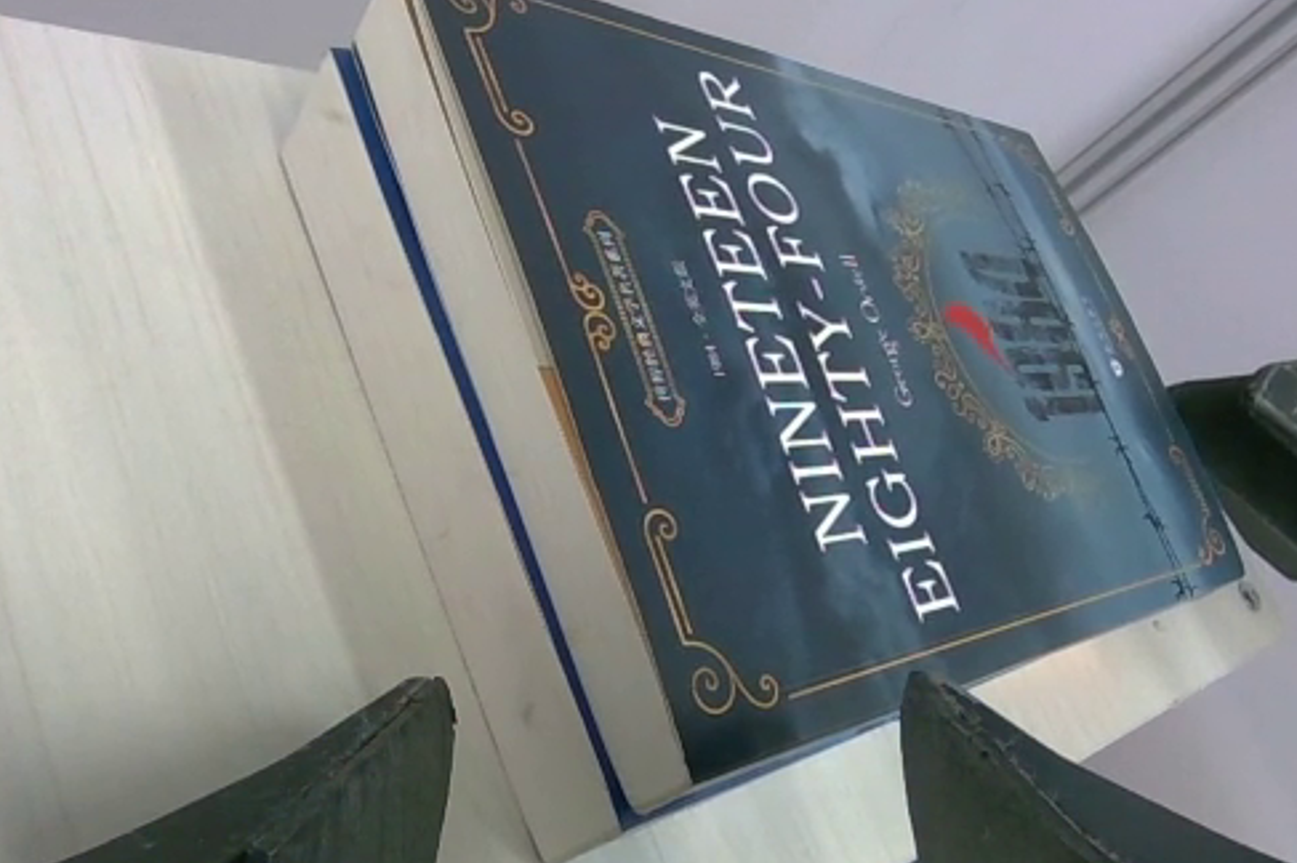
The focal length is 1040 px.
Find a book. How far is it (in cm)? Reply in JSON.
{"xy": [773, 414], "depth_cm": 18.3}
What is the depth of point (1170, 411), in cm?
28.7
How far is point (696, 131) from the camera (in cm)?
19.9
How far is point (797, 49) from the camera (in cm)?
49.7
